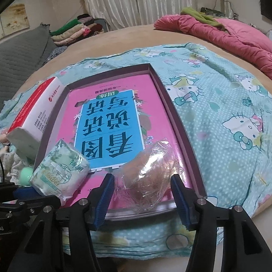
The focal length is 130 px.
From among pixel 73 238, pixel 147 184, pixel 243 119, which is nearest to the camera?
pixel 73 238

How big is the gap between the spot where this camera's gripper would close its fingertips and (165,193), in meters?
0.03

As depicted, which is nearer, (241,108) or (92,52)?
(241,108)

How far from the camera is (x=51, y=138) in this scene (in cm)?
21.1

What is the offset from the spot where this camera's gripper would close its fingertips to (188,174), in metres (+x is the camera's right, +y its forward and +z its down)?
(0.054, 0.015, 0.003)

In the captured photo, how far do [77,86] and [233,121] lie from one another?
362mm

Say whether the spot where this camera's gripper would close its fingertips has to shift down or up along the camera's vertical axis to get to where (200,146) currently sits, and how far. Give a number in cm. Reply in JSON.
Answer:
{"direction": "up", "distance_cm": 3.0}

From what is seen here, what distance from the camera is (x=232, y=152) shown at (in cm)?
14.6

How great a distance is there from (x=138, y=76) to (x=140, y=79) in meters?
0.02

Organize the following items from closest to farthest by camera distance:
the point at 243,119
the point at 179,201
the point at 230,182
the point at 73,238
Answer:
the point at 73,238, the point at 179,201, the point at 230,182, the point at 243,119

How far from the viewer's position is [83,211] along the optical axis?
0.218ft

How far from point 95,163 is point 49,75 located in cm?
67.8

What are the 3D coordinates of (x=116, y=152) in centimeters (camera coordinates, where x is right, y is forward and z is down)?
(-2.8, 18.0, 2.2)

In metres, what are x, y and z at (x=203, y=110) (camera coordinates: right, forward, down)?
(0.116, 0.198, -0.046)

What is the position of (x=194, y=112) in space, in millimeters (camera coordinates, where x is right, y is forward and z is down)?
(97, 198, -40)

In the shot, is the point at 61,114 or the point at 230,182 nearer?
the point at 230,182

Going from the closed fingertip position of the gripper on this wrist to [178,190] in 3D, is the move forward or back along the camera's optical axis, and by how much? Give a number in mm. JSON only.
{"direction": "back", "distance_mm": 37}

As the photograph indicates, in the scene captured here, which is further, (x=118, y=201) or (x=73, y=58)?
(x=73, y=58)

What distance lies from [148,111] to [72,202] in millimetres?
186

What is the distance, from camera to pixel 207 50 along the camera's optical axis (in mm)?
347

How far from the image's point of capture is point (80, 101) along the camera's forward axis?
0.28 m

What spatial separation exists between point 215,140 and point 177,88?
137 mm

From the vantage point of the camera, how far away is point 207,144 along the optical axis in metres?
0.16

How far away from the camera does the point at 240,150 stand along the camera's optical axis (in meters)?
0.14

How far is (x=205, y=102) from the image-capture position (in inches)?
8.20

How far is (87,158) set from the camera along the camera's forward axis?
0.18 m

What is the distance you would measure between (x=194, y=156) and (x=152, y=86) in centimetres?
19.1
